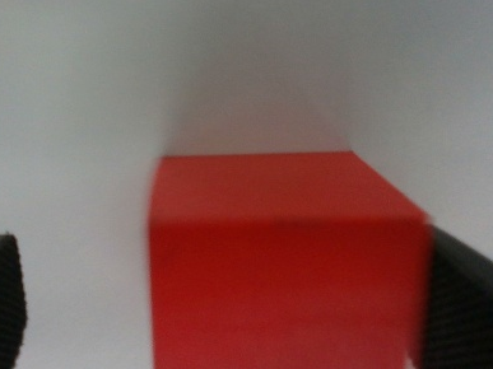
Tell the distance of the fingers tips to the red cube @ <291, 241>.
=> It measures 0.022 m.
